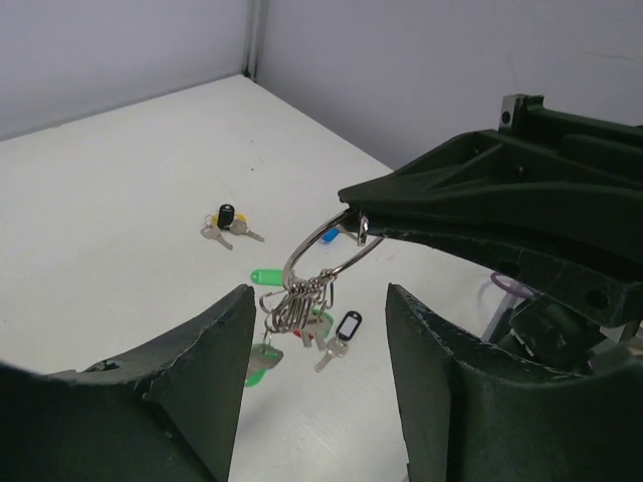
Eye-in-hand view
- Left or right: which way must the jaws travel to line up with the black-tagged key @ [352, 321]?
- Right
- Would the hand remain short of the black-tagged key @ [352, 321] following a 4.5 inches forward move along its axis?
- Yes
